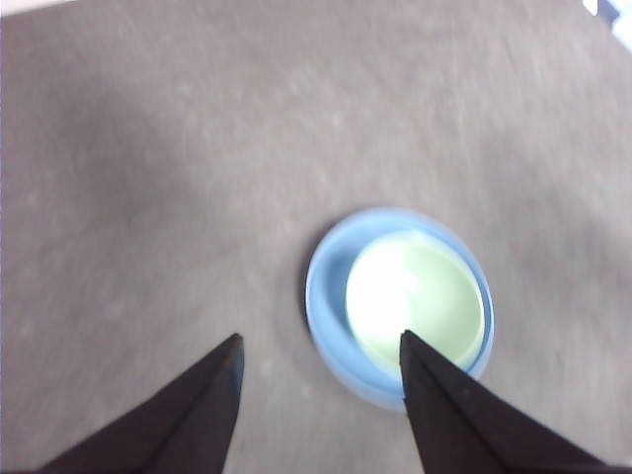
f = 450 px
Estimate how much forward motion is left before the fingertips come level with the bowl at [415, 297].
approximately 32.5 centimeters
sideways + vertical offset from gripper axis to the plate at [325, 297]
0.1 centimeters right; 14.6 centimeters down
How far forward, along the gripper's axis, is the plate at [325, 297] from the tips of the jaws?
approximately 30.1 centimeters
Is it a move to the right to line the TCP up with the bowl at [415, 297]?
yes
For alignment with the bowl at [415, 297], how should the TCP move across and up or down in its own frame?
9.8 centimeters right; 15.9 centimeters down
